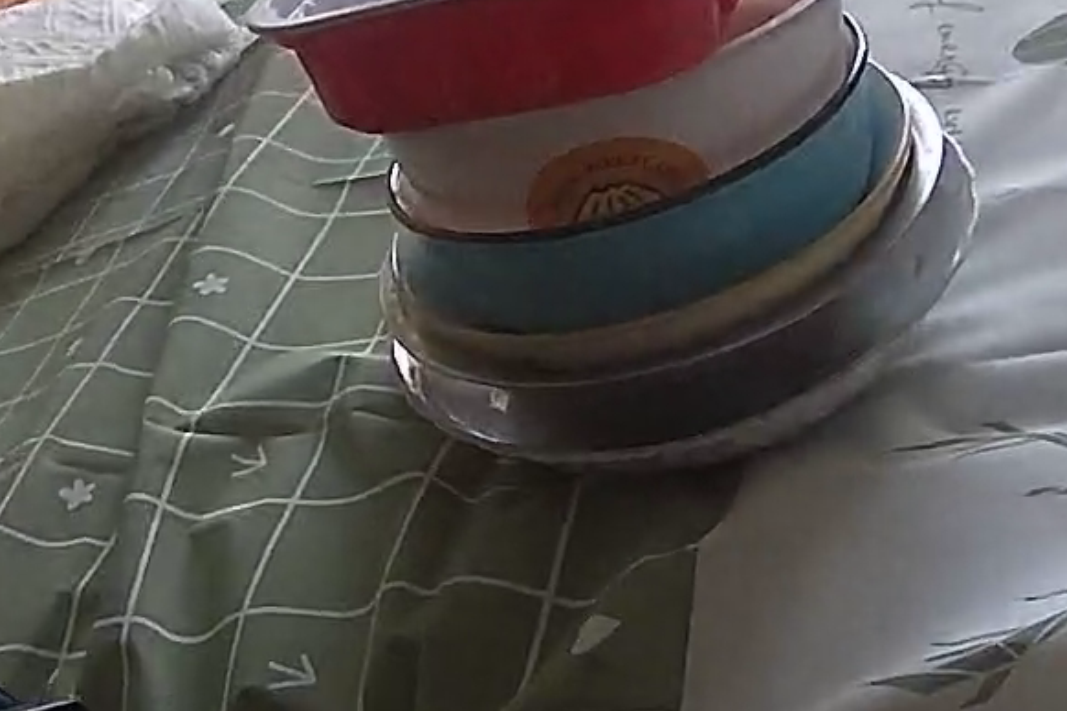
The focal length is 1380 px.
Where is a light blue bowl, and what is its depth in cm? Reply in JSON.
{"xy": [598, 273], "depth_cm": 33.6}
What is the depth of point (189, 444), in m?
0.440
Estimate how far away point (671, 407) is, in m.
0.354
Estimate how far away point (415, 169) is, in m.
0.344
